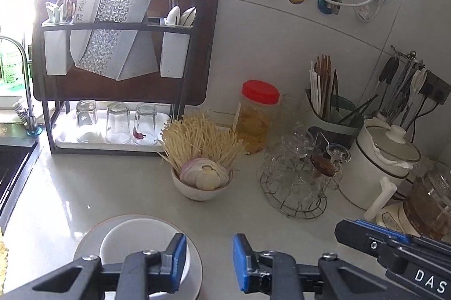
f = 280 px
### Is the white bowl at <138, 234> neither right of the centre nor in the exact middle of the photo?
Yes.

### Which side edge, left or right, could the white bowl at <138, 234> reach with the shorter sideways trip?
Left.

